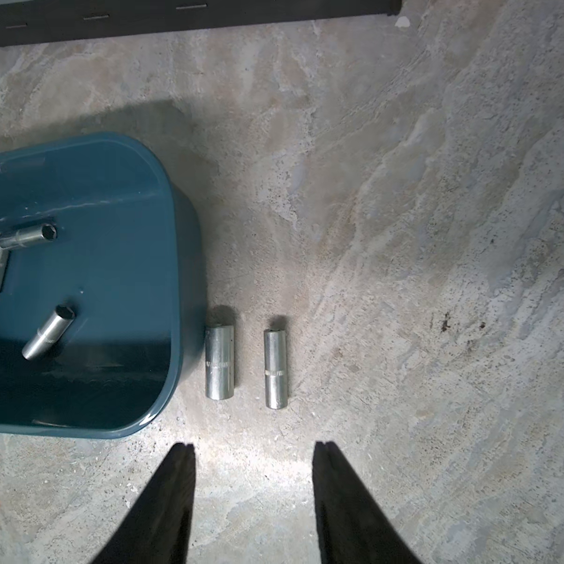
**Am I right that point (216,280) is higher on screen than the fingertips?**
Yes.

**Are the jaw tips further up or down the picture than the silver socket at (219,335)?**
The jaw tips are further down in the picture.

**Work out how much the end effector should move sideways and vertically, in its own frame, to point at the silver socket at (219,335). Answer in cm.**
Aligning the claw with the silver socket at (219,335) in the gripper's frame takes 2.0 centimetres to the left and 3.7 centimetres down.

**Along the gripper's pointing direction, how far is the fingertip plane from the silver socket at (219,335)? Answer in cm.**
The silver socket at (219,335) is 10.9 centimetres ahead.

